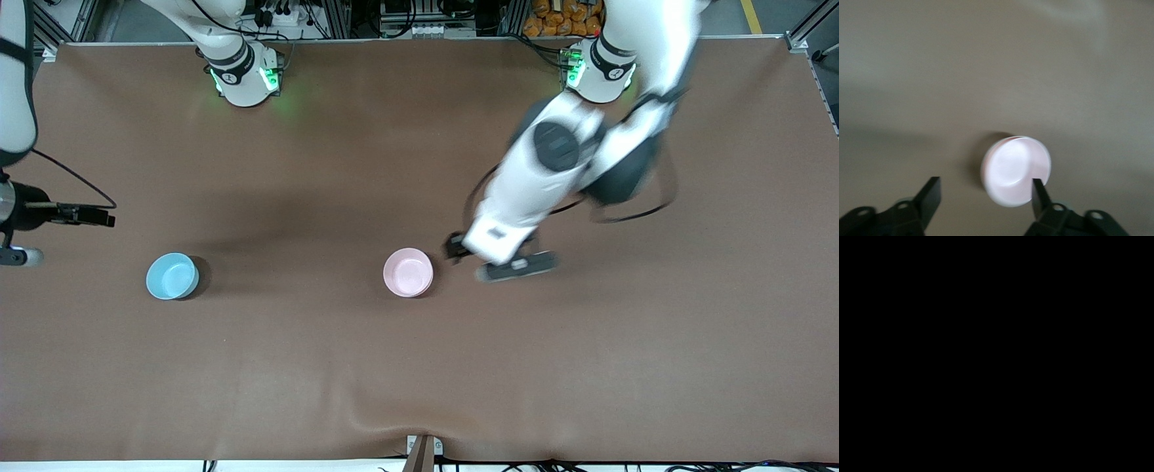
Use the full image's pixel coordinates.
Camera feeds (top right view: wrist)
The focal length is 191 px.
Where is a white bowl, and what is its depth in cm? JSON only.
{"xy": [995, 195], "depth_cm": 32.7}
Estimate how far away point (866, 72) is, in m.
0.30
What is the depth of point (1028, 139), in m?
0.34
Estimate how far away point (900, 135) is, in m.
0.32
